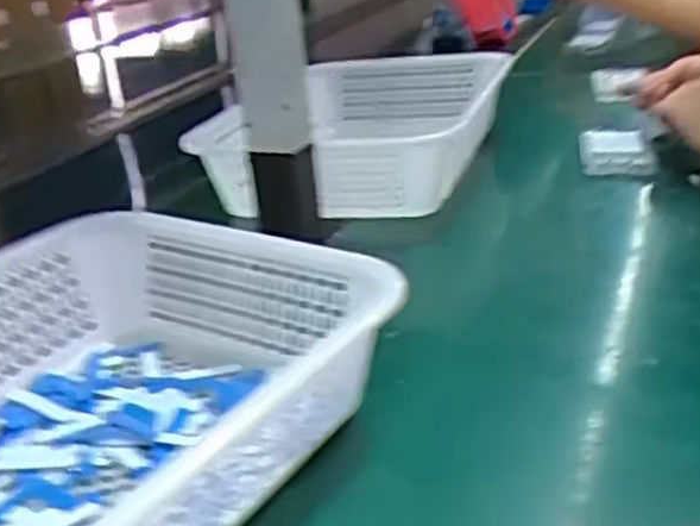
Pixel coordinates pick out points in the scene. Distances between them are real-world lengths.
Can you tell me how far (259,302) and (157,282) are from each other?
0.09m

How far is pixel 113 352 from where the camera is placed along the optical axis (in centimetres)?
58.5

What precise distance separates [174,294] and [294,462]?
19.4cm

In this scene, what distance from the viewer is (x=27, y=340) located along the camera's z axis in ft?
1.82

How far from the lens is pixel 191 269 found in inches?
22.73

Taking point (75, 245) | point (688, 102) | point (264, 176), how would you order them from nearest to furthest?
point (75, 245), point (264, 176), point (688, 102)

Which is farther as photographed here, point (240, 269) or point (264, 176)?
point (264, 176)

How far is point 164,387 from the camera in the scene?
20.78 inches

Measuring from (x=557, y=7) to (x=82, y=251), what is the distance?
5.120 ft

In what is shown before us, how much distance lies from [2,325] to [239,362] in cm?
15.3

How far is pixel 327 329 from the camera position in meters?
0.52

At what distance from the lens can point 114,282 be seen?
1.955 feet

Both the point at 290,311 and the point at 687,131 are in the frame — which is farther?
the point at 687,131

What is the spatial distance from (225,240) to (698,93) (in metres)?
0.61

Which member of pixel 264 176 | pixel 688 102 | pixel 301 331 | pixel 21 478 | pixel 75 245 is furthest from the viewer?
pixel 688 102

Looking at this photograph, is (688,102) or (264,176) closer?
(264,176)

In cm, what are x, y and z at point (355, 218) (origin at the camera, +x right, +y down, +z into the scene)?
(0.5, -4.2, 79.0)

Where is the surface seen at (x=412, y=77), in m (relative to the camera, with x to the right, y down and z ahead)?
(0.082, -0.240, 1.092)

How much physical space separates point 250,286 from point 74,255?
131 millimetres

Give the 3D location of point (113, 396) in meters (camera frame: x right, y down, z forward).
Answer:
(-0.147, 0.083, 0.522)

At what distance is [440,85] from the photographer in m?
1.08

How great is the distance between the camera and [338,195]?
771 mm

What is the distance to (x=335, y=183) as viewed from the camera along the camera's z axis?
0.76 m
